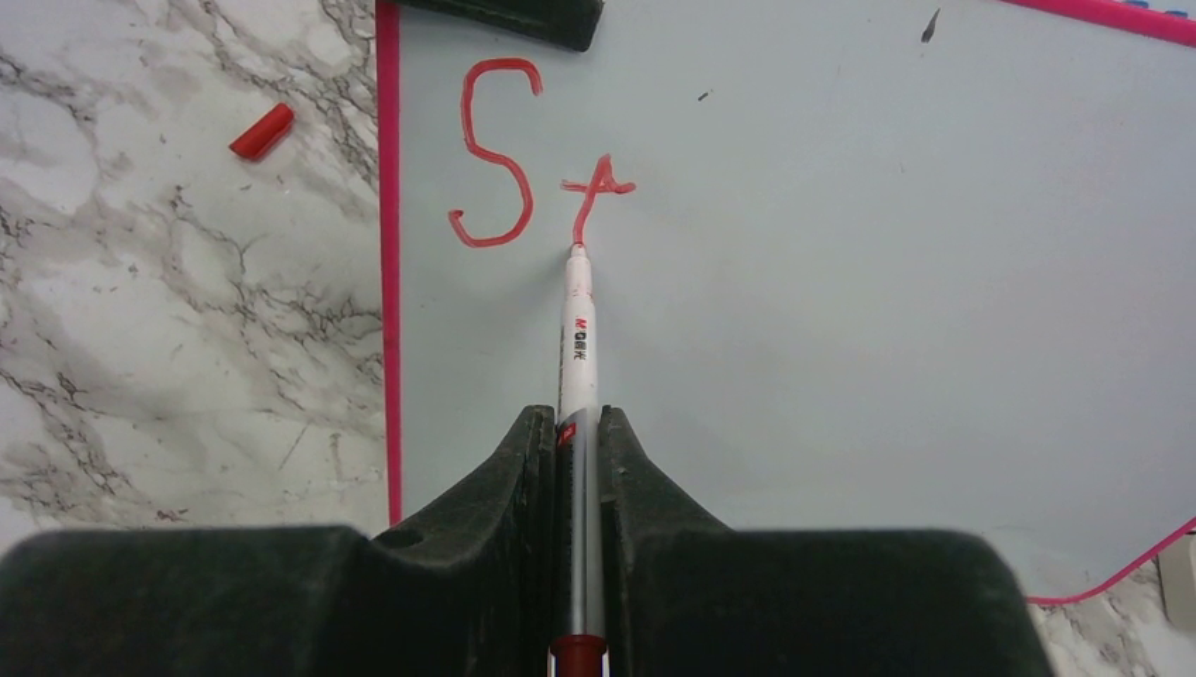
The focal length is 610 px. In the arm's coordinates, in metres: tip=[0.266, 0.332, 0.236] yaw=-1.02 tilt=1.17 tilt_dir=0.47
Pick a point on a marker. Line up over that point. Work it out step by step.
Marker: pixel (578, 402)
Going straight down, the gripper lands at: (520, 482)
Gap right in the picture: about -0.002 m
Gap up in the picture: about 0.002 m
Picture right, in the arm's axes = (cos(yaw), sin(yaw)) = (cos(-1.02), sin(-1.02)) = (0.523, -0.852)
Picture up, in the arm's axes = (-sin(yaw), cos(yaw)) = (0.852, 0.523)
Move = gap right * picture right + gap up * picture up = -0.002 * (0.523, -0.852) + 0.002 * (0.852, 0.523) = (0.001, 0.003) m
Target = tip + move = (0.266, 0.332) + (0.001, 0.003) = (0.267, 0.335) m
Distance to move = sqrt(0.001^2 + 0.003^2) = 0.003 m
Already lined up (within 0.02 m)? 0.003 < 0.02, so yes
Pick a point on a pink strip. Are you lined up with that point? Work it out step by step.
Pink strip: pixel (384, 200)
Going straight down, the gripper lands at: (520, 482)
Gap right in the picture: about -0.057 m
Gap up in the picture: about 0.070 m
Picture right, in the arm's axes = (cos(yaw), sin(yaw)) = (cos(-1.02), sin(-1.02)) = (0.523, -0.852)
Picture up, in the arm's axes = (-sin(yaw), cos(yaw)) = (0.852, 0.523)
Move = gap right * picture right + gap up * picture up = -0.057 * (0.523, -0.852) + 0.070 * (0.852, 0.523) = (0.030, 0.085) m
Target = tip + move = (0.266, 0.332) + (0.030, 0.085) = (0.296, 0.417) m
Distance to move = sqrt(0.030^2 + 0.085^2) = 0.090 m
Lined up (within 0.02 m)? 0.090 >= 0.02, so no
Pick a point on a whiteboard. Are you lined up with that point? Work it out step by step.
Whiteboard: pixel (894, 247)
Going straight down, the gripper lands at: (520, 482)
Gap right in the picture: about 0.110 m
Gap up in the picture: about 0.064 m
Picture right, in the arm's axes = (cos(yaw), sin(yaw)) = (cos(-1.02), sin(-1.02)) = (0.523, -0.852)
Picture up, in the arm's axes = (-sin(yaw), cos(yaw)) = (0.852, 0.523)
Move = gap right * picture right + gap up * picture up = 0.110 * (0.523, -0.852) + 0.064 * (0.852, 0.523) = (0.112, -0.060) m
Target = tip + move = (0.266, 0.332) + (0.112, -0.060) = (0.378, 0.272) m
Distance to move = sqrt(0.112^2 + (-0.060)^2) = 0.127 m
Lined up (within 0.02 m)? 0.127 >= 0.02, so no
